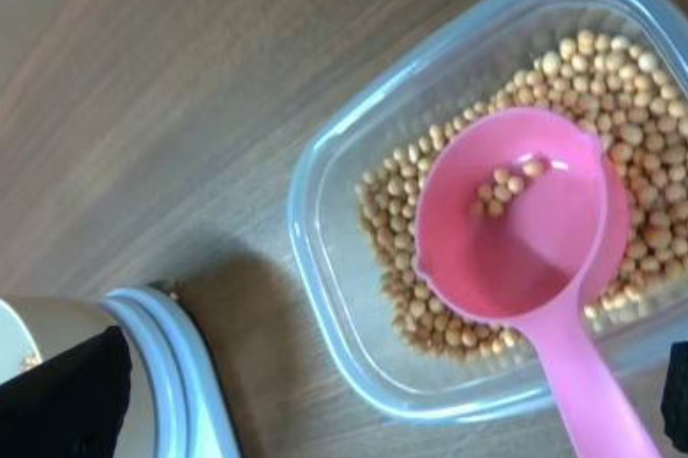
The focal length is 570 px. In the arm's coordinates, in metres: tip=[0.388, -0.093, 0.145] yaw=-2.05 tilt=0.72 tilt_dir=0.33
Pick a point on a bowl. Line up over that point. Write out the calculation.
Bowl: at (422, 388)
Spot straight below the gripper: (563, 287)
Offset right in the image ≈ -0.054 m
Offset up in the image ≈ -0.043 m
Image right, in the arm's axes = (cos(yaw), sin(yaw)) = (cos(-2.05), sin(-2.05)) = (-0.461, -0.887)
Image up, in the arm's axes = (-sin(yaw), cos(yaw)) = (0.887, -0.461)
Move = offset right · image right + offset up · image up = -0.054 · (-0.461, -0.887) + (-0.043) · (0.887, -0.461) = (-0.013, 0.068) m
Target = tip + move = (0.388, -0.093) + (-0.013, 0.068) = (0.375, -0.025) m
Distance to move = √((-0.013)² + 0.068²) = 0.069 m
Already lined up (within 0.02 m)? 0.069 ≥ 0.02, so no
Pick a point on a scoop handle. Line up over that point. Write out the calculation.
Scoop handle: at (614, 446)
Spot straight below the gripper: (563, 287)
Offset right in the image ≈ 0.017 m
Offset up in the image ≈ -0.037 m
Image right, in the arm's axes = (cos(yaw), sin(yaw)) = (cos(-2.05), sin(-2.05)) = (-0.461, -0.887)
Image up, in the arm's axes = (-sin(yaw), cos(yaw)) = (0.887, -0.461)
Move = offset right · image right + offset up · image up = 0.017 · (-0.461, -0.887) + (-0.037) · (0.887, -0.461) = (-0.041, 0.002) m
Target = tip + move = (0.388, -0.093) + (-0.041, 0.002) = (0.347, -0.091) m
Distance to move = √((-0.041)² + 0.002²) = 0.041 m
Already lined up (within 0.02 m)? 0.041 ≥ 0.02, so no
